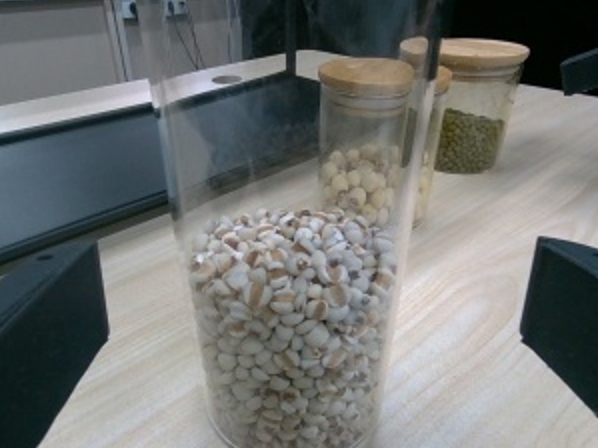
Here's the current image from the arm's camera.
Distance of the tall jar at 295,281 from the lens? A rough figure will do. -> ~11 centimeters.
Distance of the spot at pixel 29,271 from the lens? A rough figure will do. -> ~7 centimeters.
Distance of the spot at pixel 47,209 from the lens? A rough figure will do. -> ~29 centimeters.
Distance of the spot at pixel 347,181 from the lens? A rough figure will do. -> ~10 centimeters.
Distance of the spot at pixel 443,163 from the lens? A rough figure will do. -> ~36 centimeters.
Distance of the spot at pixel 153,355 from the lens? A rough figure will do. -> ~19 centimeters.
